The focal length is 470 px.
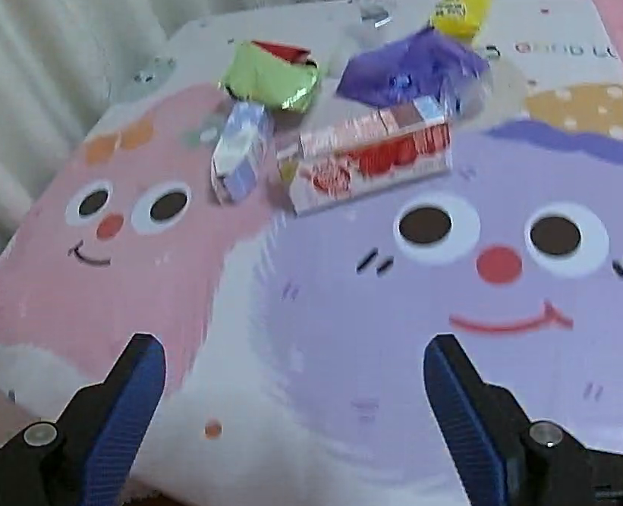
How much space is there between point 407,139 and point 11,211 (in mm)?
530

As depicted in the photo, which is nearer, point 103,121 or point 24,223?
point 24,223

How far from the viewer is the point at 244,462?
288mm

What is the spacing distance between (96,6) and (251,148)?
457mm

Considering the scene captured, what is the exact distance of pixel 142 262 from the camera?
1.380 feet

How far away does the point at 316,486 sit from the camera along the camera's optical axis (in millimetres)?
267

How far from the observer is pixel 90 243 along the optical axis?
46.1cm

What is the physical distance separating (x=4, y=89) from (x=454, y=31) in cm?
59.7

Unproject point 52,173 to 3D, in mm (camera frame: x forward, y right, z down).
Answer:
(615, -385, -113)

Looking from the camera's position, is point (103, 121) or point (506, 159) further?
point (103, 121)

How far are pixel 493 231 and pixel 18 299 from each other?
47.8cm

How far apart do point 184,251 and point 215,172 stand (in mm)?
78

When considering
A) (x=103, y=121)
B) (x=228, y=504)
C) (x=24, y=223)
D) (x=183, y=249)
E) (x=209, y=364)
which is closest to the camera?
(x=228, y=504)

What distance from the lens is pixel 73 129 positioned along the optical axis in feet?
2.122

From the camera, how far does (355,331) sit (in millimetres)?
323

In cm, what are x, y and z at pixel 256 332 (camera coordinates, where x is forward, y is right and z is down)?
(34.5, -4.0, 6.0)

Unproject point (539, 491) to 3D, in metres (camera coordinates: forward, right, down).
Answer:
(0.068, 0.040, 0.043)

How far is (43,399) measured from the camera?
14.08 inches

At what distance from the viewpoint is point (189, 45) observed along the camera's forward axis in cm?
69.4

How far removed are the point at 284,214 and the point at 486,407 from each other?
1.083 feet

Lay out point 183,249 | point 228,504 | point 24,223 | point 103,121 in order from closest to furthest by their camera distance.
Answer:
point 228,504, point 183,249, point 24,223, point 103,121

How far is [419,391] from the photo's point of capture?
28.6 centimetres

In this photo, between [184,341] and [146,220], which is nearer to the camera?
[184,341]
